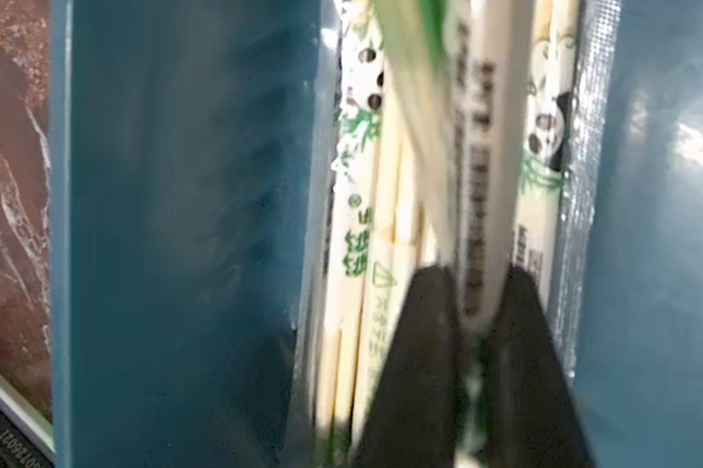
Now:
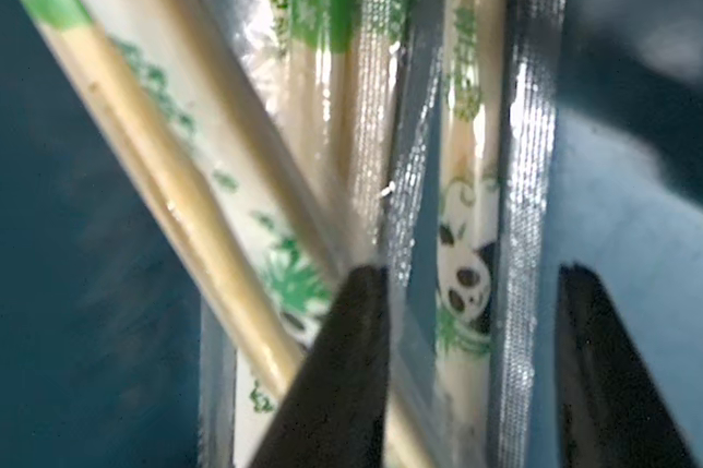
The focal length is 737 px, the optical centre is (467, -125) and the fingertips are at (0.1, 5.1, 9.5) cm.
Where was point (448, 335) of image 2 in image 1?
[527, 174]
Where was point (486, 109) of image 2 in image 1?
out of view
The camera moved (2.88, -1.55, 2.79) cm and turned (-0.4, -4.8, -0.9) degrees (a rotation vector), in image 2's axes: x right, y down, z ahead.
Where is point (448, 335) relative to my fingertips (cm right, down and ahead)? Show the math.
In image 1: (527, 174)
Lens distortion: small
With the camera's turn undone = (527, 174) rotated by (0.4, 4.8, 0.9) degrees = (585, 172)
Disparity in y = 172 - 335 = -163 px
Pixels from centre = 172 - (-125) = 297 px
Depth = (focal length * move down - pixels from centre * move ahead) / disparity = (737 * (-1.55) - 297 * 2.79) / (-163) = (-1142.35 - 828.63) / (-163) = -1970.98 / (-163) = 12.1 cm
Right of the camera: about -0.3 cm
Down from the camera: about 7.1 cm
From the fingertips = (right, down, depth) - fingertips = (-0.3, 7.1, 12.1) - (0.1, 5.1, 9.5) = (-0.4, 2.0, 2.6) cm
Between the fingers? no
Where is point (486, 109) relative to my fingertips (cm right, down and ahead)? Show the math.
In image 1: out of view, so can't triangulate
Estimated depth: about 11.1 cm
Right of the camera: about 0.3 cm
Down from the camera: about 3.3 cm
From the fingertips = (right, down, depth) - fingertips = (0.3, 3.3, 11.1) - (0.1, 5.1, 9.5) = (0.2, -1.8, 1.6) cm
Between the fingers? no
